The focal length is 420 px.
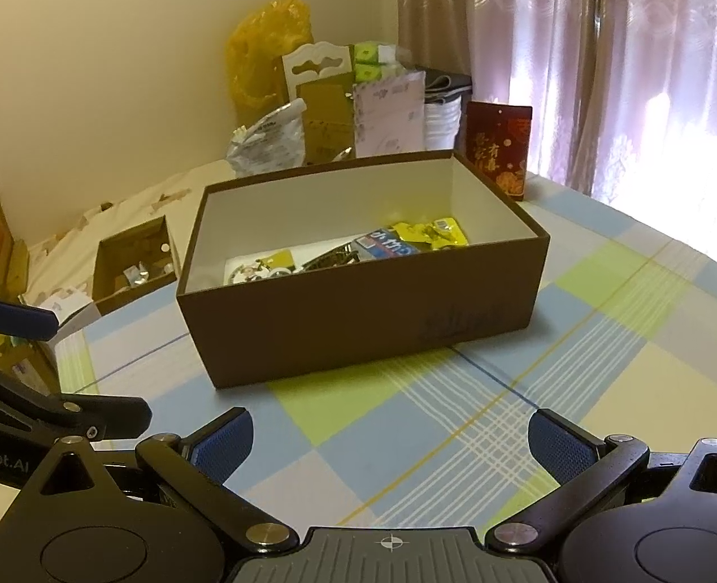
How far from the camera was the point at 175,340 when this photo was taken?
1.518 feet

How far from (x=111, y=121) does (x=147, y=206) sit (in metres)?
0.411

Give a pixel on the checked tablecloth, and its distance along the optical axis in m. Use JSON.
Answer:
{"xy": [448, 417], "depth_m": 0.357}

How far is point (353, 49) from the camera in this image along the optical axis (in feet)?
4.902

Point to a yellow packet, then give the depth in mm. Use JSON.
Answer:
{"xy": [431, 232], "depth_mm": 567}

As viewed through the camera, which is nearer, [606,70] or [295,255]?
[295,255]

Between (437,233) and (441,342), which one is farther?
(437,233)

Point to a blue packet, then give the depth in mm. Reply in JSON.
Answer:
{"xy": [386, 242], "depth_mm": 531}

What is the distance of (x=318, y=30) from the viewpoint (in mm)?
1698

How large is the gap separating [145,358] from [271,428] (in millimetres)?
192

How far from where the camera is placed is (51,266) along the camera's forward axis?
1.248 m

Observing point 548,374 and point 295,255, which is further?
point 295,255

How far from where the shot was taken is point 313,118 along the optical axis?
52.32 inches

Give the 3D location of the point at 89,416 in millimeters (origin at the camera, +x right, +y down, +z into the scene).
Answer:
(-101, 45, 129)

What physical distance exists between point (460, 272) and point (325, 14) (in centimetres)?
185.1

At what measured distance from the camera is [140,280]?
3.175 ft

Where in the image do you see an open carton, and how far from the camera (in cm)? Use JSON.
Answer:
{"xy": [131, 264], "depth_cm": 109.3}

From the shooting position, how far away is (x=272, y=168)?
1.309 meters

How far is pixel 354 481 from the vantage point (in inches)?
12.37

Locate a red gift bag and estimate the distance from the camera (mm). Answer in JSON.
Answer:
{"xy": [497, 147], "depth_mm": 612}

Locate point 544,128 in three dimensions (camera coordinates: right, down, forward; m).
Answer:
(0.724, -0.655, 1.469)

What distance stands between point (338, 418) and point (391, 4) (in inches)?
82.52

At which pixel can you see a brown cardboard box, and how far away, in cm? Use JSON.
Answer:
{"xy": [369, 320], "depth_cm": 38.4}
